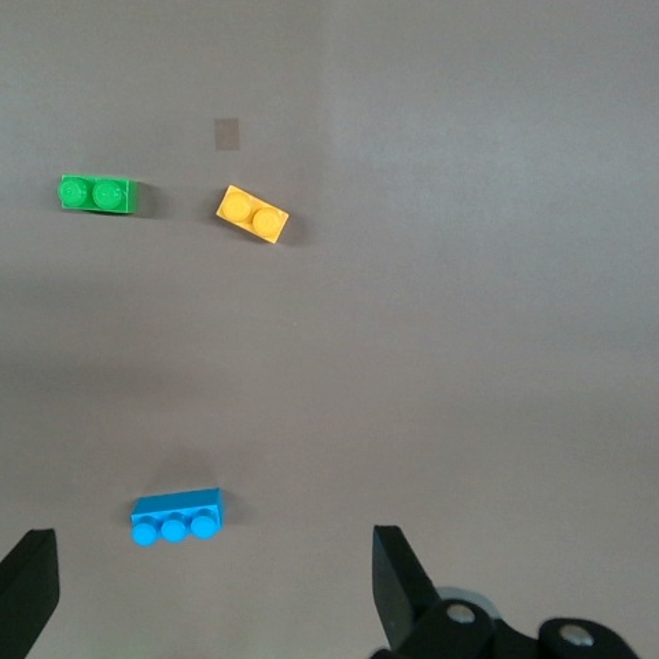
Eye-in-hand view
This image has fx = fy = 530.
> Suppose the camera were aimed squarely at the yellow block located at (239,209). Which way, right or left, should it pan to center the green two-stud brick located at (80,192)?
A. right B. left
B.
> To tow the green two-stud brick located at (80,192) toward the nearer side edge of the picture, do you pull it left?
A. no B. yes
B.
